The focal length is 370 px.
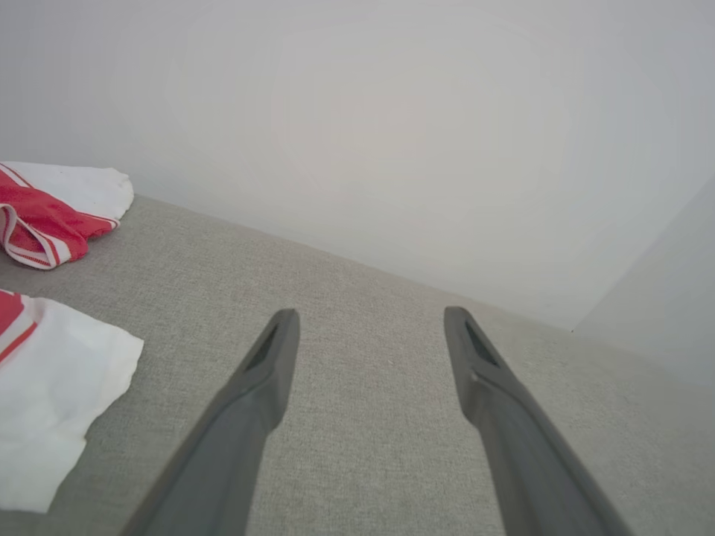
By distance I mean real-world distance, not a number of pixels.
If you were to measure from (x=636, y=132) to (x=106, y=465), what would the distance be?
0.735 meters

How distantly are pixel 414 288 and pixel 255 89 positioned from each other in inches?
12.98

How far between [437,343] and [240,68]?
411 mm

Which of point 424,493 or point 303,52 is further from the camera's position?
point 303,52

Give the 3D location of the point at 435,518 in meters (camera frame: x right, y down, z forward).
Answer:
(0.045, 0.147, 0.213)

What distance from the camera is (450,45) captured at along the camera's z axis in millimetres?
457

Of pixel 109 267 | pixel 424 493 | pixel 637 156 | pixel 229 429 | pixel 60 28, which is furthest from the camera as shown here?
pixel 637 156

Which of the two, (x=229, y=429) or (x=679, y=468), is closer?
(x=229, y=429)

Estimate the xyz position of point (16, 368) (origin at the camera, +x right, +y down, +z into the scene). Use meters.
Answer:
(-0.164, 0.048, 0.179)

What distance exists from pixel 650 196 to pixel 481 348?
0.732 meters

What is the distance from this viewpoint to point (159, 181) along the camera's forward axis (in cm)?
54.3

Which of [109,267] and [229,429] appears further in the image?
[109,267]

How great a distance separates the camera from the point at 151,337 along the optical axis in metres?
0.248

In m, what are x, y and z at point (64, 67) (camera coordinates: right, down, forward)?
(-0.364, -0.249, 0.449)

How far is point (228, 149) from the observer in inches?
20.56

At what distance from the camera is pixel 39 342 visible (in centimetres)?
19.5

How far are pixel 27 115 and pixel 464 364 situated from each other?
650 millimetres

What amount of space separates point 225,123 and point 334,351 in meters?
0.374

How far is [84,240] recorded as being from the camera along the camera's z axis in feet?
0.941

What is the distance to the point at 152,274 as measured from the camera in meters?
0.298

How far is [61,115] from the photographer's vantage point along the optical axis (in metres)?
0.483

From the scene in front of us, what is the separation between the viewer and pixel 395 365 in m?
0.299

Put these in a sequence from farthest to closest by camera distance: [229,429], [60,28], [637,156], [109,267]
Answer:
[637,156]
[60,28]
[109,267]
[229,429]
